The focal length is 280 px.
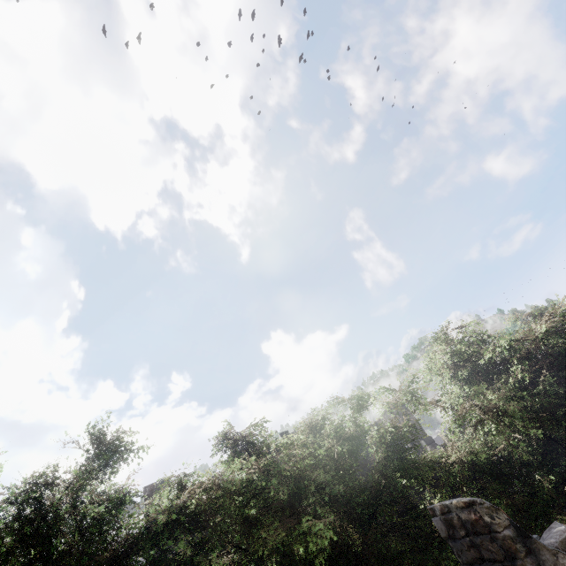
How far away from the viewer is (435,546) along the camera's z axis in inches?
354

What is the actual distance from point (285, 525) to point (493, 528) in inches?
166

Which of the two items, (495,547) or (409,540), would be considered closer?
(495,547)

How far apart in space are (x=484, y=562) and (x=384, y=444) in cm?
407

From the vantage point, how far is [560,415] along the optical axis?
34.4 feet

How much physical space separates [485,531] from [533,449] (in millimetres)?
9567

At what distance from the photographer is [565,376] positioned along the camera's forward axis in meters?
10.9

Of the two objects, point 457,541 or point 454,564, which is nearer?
point 457,541

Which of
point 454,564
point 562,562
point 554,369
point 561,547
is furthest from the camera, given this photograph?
point 554,369

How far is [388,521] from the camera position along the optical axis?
9719 mm

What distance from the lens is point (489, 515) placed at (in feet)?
15.2

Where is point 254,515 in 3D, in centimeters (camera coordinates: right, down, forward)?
(-74, 597, 728)

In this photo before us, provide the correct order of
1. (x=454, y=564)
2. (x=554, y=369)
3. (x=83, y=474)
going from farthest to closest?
1. (x=554, y=369)
2. (x=454, y=564)
3. (x=83, y=474)

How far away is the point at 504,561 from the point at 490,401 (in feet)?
23.6

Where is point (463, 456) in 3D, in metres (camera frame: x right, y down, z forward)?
(7.86, 7.55, 12.30)

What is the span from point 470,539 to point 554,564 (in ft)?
3.54

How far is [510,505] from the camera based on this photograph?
9.98 meters

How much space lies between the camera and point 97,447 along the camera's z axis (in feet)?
23.2

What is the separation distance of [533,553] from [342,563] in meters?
4.88

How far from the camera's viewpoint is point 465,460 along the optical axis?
40.4ft

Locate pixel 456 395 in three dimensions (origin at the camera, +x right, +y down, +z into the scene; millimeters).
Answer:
(8861, 5749, 14430)

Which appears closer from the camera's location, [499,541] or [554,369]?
[499,541]

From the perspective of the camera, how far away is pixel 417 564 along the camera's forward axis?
8.97 metres
